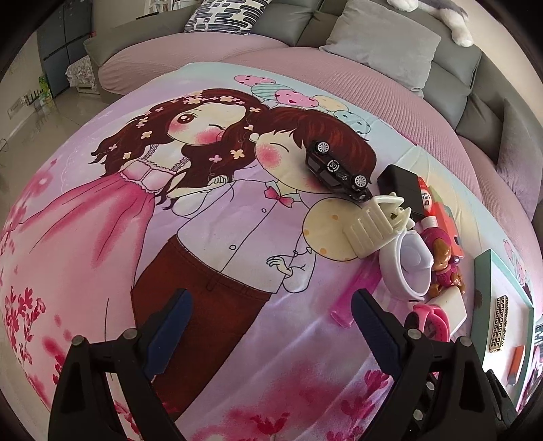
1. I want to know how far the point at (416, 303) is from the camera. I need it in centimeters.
14.5 centimeters
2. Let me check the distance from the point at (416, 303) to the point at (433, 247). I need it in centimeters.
5.2 centimeters
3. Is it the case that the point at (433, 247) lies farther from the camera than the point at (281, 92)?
No
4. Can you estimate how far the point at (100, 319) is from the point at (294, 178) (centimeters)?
19.9 centimeters
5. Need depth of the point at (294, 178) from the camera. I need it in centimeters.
18.6 centimeters
